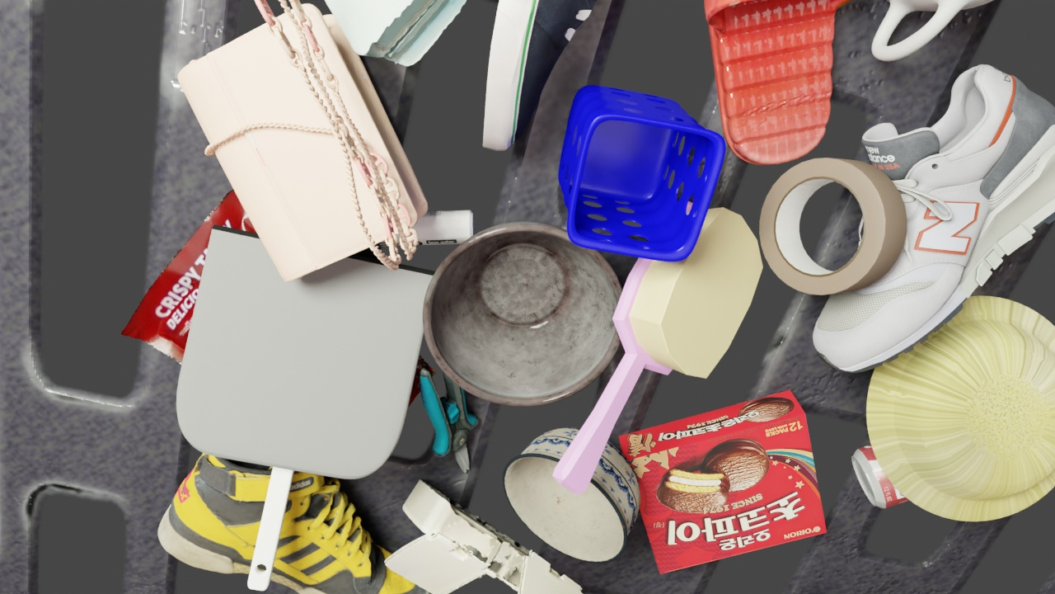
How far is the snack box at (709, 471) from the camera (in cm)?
66.7
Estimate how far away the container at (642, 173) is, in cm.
50.3
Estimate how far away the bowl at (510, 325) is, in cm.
56.9
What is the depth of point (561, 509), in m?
0.603
